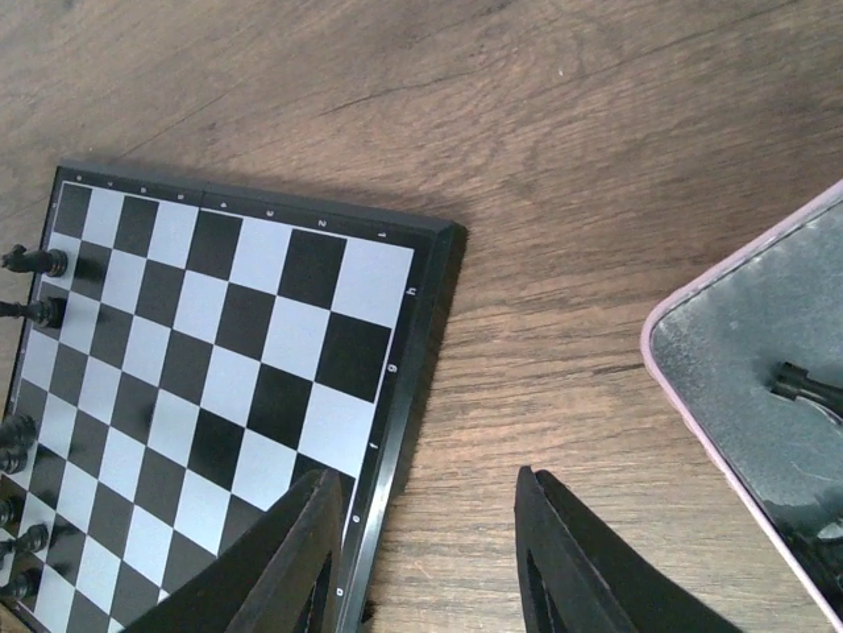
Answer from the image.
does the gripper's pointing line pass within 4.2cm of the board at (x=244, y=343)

No

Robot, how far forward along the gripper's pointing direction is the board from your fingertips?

The gripper's remaining advance to be level with the board is 14.1cm.

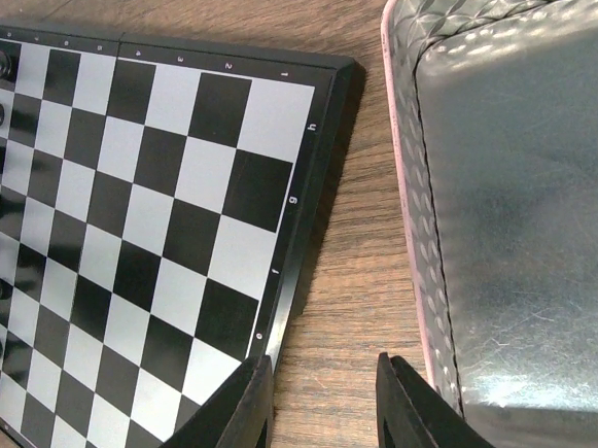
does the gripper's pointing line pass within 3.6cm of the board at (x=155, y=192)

No

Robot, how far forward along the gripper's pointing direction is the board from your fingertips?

The gripper's remaining advance to be level with the board is 12.6cm.

